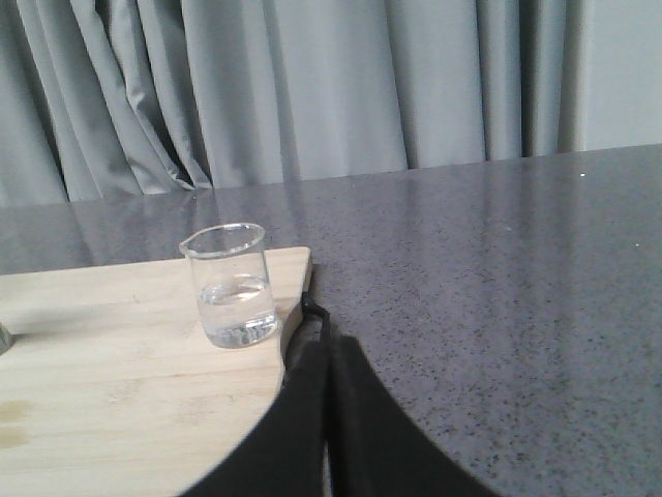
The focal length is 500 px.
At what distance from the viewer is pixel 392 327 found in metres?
0.329

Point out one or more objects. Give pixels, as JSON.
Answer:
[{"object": "small clear glass beaker", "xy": [235, 287]}]

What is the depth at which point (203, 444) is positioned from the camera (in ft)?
0.729

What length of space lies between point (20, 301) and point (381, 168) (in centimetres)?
48.9

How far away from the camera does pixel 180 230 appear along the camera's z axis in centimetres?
58.9

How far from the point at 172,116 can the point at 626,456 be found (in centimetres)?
67.4

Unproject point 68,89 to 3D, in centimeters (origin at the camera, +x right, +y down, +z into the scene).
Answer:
(-37.3, -20.7, 71.7)

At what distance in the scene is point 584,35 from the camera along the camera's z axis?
2.181 feet

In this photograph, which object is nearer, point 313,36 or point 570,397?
point 570,397

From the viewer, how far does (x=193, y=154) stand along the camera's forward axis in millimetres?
754

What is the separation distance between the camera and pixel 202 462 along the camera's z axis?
0.697ft

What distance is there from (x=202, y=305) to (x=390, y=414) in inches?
8.73

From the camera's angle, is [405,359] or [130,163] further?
[130,163]

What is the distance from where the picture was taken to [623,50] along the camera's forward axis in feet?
2.183

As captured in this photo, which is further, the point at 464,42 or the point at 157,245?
the point at 464,42

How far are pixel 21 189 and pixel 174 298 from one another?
57.9cm

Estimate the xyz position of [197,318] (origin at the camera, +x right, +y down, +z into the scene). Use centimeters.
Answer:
(-9.1, 5.3, 33.5)

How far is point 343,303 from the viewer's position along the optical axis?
368 mm
